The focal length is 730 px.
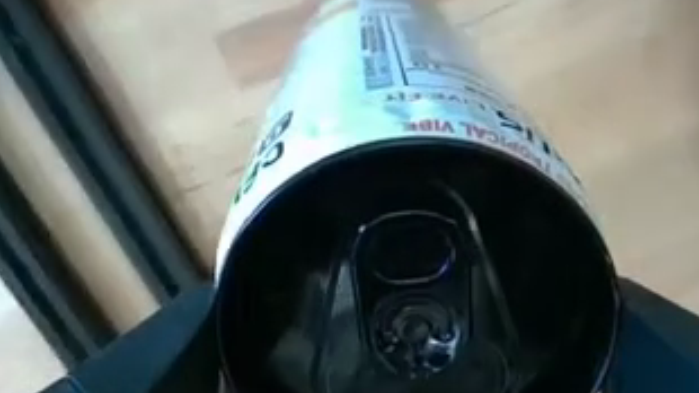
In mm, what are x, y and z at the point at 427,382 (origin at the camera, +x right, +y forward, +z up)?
(11, 103, -26)

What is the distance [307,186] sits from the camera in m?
0.100

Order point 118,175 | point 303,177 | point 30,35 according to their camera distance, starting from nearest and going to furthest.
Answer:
point 303,177, point 30,35, point 118,175

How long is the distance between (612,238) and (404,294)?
0.232 metres

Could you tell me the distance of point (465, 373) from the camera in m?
0.103

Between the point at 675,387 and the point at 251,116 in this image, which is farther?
the point at 251,116

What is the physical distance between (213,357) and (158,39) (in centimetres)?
20.8

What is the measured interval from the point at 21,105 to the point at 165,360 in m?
0.226

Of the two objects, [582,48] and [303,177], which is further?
[582,48]

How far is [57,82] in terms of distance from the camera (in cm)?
27.0

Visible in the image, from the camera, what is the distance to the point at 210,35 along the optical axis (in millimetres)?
278

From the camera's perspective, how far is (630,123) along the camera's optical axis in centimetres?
29.0

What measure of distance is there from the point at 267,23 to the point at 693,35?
16.1 centimetres

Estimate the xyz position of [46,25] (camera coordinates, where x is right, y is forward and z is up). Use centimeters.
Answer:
(-11.3, 26.9, 6.3)

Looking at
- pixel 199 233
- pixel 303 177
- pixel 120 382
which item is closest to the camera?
pixel 120 382

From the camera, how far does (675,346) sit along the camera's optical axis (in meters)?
0.082

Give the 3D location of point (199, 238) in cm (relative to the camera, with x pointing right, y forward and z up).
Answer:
(-6.4, 31.1, -1.8)

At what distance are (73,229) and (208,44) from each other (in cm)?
9.4

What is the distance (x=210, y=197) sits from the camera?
0.304m

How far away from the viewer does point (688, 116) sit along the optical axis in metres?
0.288

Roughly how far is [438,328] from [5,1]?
22.2 centimetres

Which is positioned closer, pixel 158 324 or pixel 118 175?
pixel 158 324

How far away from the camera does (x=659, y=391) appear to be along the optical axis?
85mm
